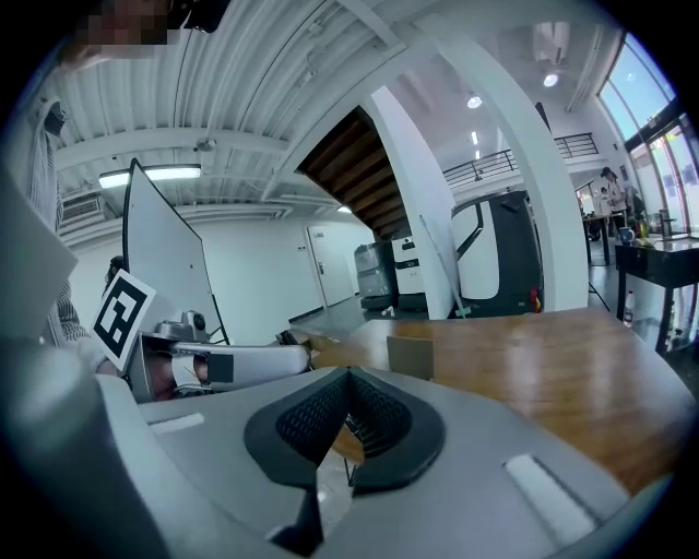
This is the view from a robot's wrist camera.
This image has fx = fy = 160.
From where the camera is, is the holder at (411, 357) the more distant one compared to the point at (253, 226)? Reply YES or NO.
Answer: NO.
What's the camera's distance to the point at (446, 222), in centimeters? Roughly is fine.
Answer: 164 centimeters.
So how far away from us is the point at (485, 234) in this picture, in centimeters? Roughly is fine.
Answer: 99 centimeters.
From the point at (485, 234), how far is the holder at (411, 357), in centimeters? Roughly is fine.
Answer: 127 centimeters.
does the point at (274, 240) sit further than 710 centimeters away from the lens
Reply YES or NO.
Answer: NO.
